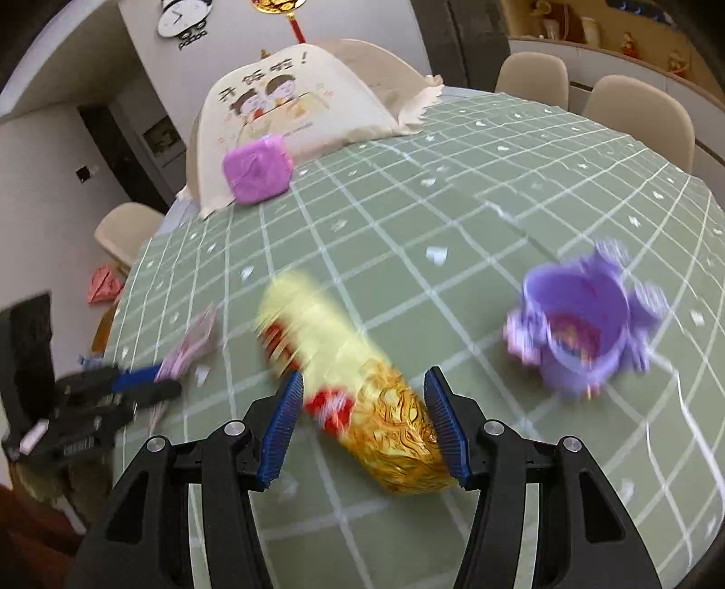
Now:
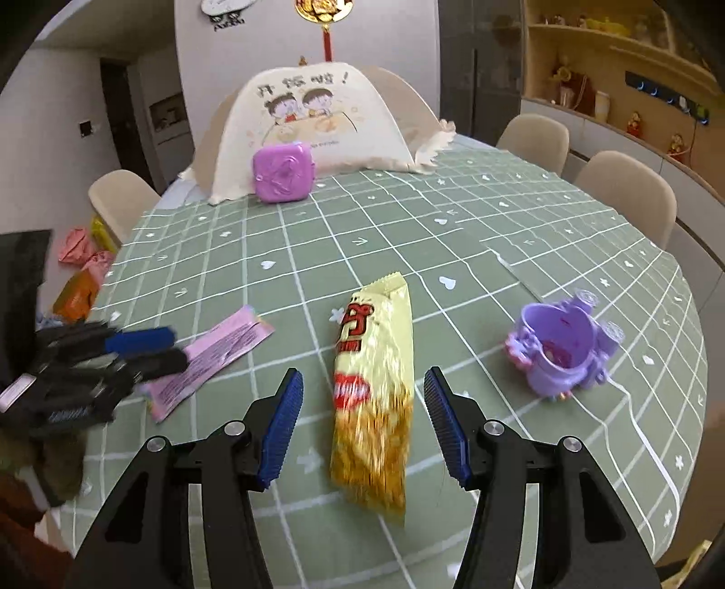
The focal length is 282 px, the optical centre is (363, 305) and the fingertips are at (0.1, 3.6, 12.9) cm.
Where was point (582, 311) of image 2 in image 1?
[607, 272]
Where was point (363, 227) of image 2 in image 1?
[343, 208]
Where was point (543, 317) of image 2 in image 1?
[555, 287]
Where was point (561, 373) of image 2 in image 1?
[578, 366]
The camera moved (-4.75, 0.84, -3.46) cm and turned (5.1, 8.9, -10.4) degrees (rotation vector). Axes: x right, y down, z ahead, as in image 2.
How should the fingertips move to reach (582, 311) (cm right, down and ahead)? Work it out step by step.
Match in image 1: (607, 272)
Lens distortion: too large to triangulate
Estimated depth ≈ 14.5 cm
Right of the camera ≈ 14.5 cm
Down from the camera ≈ 0.4 cm
From the fingertips = (right, down, depth) − fingertips = (14.5, 0.4, 14.5) − (0.1, 3.6, 12.9) = (14.4, -3.2, 1.6) cm
Between the fingers? no
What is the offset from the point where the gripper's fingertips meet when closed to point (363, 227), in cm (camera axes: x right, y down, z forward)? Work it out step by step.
Match in image 1: (343, 208)
Lens distortion: small
Without the rotation = (343, 208) rotated by (-5.1, -8.9, 10.4) degrees = (315, 228)
Shift in x = 315 − 363 = -48 px
Pixels from centre = 315 − 363 = -48 px
Depth = (focal length × move right − pixels from centre × move ahead) ÷ shift = (282 × (-4.75) − (-48) × (-3.46)) ÷ (-48) = (-1339.5 − 166.08) ÷ (-48) = -1505.58 ÷ (-48) = 31.4 cm
Right of the camera ≈ 0.0 cm
Down from the camera ≈ -8.9 cm
From the fingertips = (right, down, depth) − fingertips = (0.0, -8.9, 31.4) − (0.1, 3.6, 12.9) = (-0.1, -12.5, 18.5) cm
Between the fingers? no
